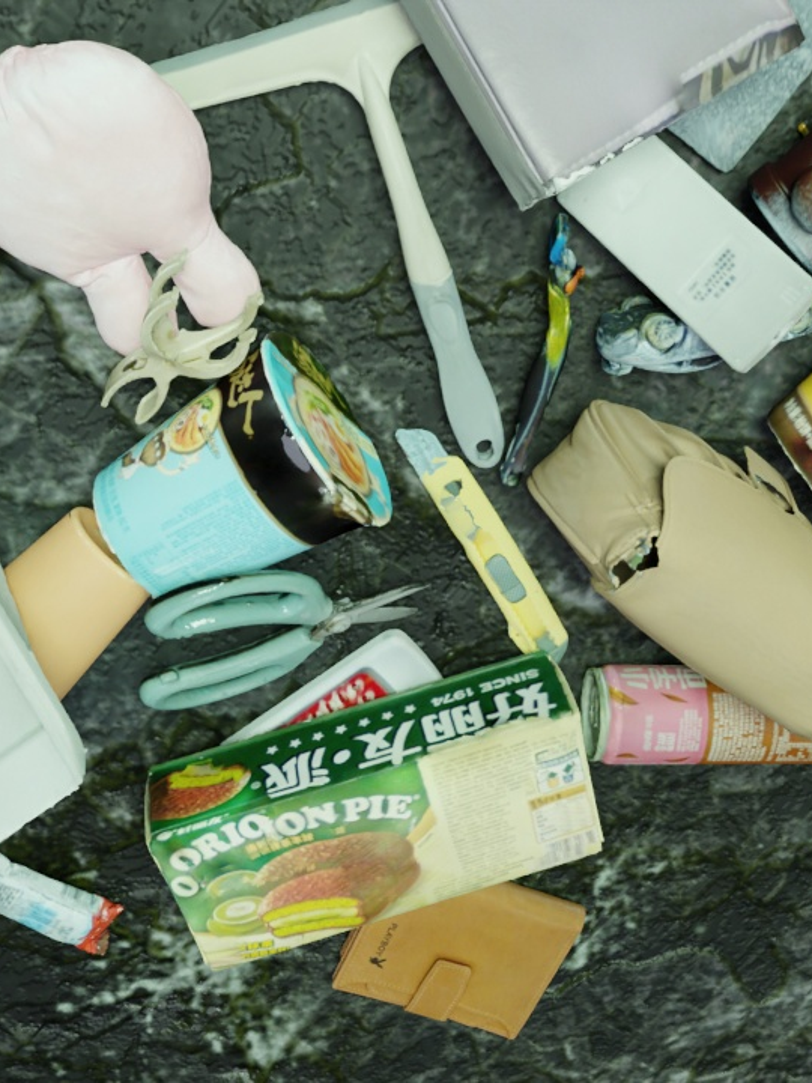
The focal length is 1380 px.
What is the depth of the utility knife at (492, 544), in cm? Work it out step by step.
Edge pixels: (420, 429), (554, 660)
Actual span across the line of sight ≈ 14.9 cm
Span in the image = √((554 − 420)² + (660 − 429)²) = 267 px
Depth = focal length × actual span ÷ span in the image = 1380 × 14.9 ÷ 267 = 77.0 cm
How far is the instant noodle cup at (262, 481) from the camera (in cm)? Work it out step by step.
Edge pixels: (121, 566), (345, 406)
Actual span across the line of sight ≈ 13.8 cm
Span in the image = √((345 − 121)² + (566 − 406)²) = 275 px
Depth = focal length × actual span ÷ span in the image = 1380 × 13.8 ÷ 275 = 69.3 cm
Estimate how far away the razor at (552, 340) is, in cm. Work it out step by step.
Edge pixels: (568, 216), (509, 485)
Actual span across the line of sight ≈ 14.1 cm
Span in the image = √((568 − 509)² + (485 − 216)²) = 275 px
Depth = focal length × actual span ÷ span in the image = 1380 × 14.1 ÷ 275 = 70.8 cm
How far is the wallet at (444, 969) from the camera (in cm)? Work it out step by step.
Edge pixels: (351, 932), (544, 993)
Actual span across the line of sight ≈ 12.8 cm
Span in the image = √((544 − 351)² + (993 − 932)²) = 202 px
Depth = focal length × actual span ÷ span in the image = 1380 × 12.8 ÷ 202 = 87.4 cm
